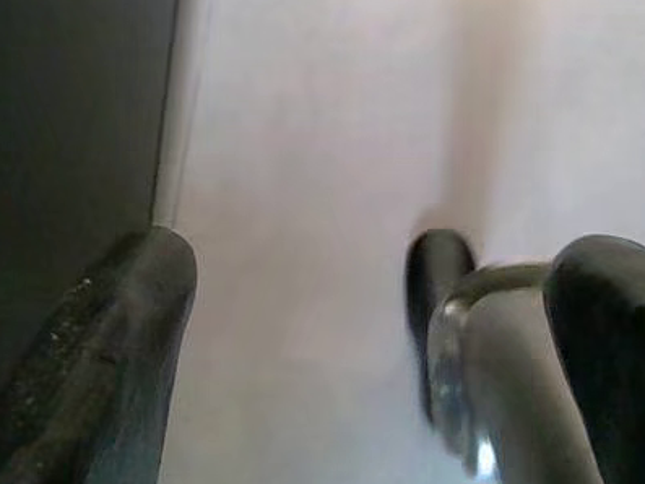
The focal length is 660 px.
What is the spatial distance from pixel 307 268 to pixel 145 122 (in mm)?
205

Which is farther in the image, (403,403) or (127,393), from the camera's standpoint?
(403,403)

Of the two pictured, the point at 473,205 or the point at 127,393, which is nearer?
the point at 127,393

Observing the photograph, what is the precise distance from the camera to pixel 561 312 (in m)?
0.098

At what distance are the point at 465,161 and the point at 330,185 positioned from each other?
0.132 meters

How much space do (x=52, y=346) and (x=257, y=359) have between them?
60.4 cm

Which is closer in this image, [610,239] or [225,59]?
[610,239]

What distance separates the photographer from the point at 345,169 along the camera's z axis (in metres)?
0.644

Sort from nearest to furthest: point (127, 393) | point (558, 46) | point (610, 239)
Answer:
point (127, 393) → point (610, 239) → point (558, 46)

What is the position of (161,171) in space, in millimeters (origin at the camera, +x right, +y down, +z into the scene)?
(-159, -70, 657)

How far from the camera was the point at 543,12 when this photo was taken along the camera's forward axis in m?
0.624

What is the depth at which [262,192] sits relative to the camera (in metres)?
0.651

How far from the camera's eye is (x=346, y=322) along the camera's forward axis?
0.650m

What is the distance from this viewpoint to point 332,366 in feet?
2.145

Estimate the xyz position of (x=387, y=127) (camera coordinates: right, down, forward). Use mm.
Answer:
(63, -111, 639)

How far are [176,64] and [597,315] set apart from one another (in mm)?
617

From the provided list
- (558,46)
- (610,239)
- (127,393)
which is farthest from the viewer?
(558,46)

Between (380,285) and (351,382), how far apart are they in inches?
3.95

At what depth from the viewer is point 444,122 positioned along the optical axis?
634mm

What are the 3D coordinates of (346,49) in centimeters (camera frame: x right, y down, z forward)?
(2.4, -18.7, 63.8)

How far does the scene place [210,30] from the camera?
0.647 m

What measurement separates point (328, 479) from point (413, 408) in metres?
0.111

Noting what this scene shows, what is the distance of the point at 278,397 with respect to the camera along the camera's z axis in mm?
661
